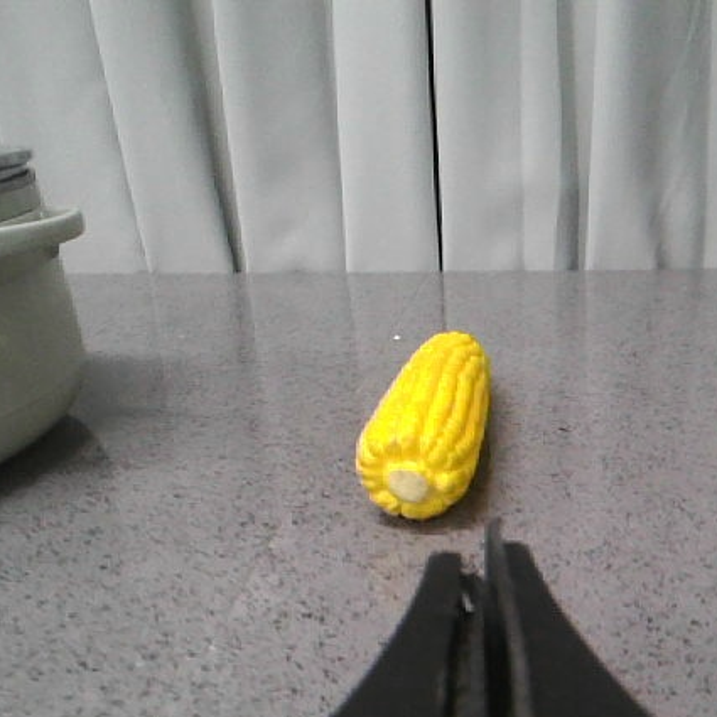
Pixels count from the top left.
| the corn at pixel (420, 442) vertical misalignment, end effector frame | 7 centimetres down |
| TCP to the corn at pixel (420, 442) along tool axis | 21 centimetres |
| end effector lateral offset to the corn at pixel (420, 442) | 2 centimetres left |
